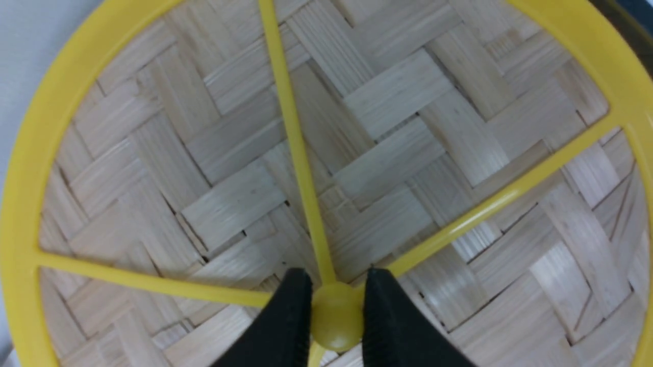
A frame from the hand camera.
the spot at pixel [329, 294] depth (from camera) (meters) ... 0.117
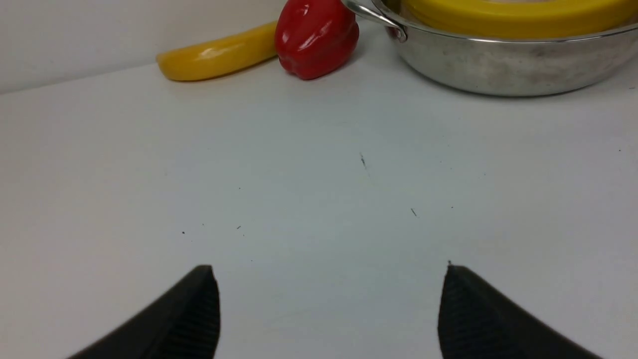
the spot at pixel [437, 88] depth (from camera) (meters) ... 0.407
